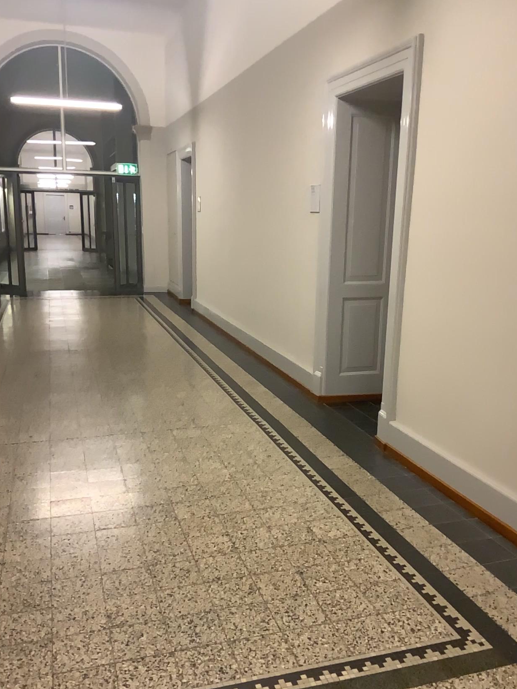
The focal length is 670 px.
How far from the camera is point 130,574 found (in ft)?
9.20

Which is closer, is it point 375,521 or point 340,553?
point 340,553

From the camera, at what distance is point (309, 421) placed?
4928mm

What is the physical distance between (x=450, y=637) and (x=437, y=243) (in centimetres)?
216

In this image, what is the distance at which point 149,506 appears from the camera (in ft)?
11.3

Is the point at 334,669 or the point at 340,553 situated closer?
the point at 334,669

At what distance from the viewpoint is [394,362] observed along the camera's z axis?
167 inches

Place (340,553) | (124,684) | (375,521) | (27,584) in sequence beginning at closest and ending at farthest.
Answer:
(124,684), (27,584), (340,553), (375,521)

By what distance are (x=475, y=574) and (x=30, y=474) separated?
2496mm

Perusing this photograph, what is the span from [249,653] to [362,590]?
61 cm

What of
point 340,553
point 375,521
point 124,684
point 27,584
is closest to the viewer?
point 124,684

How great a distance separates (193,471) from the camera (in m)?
3.91

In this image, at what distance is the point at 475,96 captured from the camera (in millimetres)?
3339

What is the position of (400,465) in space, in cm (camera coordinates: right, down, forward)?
(88, 75, 408)

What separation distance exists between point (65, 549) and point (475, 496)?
6.78 feet

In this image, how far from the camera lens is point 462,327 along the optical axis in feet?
11.6

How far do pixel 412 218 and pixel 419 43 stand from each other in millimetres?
988

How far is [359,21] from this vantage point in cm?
454

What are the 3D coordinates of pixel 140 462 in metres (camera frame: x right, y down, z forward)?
(-0.72, 0.72, 4.04)

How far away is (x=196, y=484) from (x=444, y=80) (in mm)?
2599

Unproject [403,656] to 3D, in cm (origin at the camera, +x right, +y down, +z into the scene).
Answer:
(51, 109, 229)

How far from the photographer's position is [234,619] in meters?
2.51
